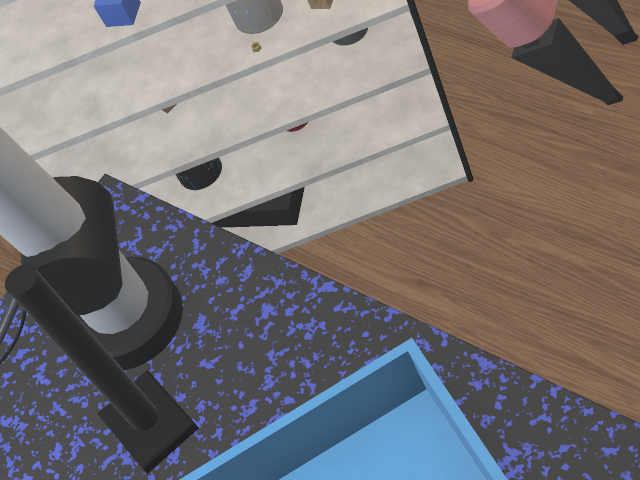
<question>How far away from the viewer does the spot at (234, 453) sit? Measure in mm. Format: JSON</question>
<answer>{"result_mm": 1112}</answer>
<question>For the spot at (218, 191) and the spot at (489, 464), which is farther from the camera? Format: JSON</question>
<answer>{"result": "spot at (218, 191)"}</answer>
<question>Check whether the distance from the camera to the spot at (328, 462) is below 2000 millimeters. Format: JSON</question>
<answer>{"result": true}</answer>
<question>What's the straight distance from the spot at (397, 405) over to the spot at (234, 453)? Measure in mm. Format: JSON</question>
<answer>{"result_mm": 159}</answer>
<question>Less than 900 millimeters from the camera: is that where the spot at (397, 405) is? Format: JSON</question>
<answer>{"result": false}</answer>
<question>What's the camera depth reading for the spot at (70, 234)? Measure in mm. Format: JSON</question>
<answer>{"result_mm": 1161}</answer>
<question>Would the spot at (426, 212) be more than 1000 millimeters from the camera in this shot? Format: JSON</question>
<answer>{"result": true}</answer>
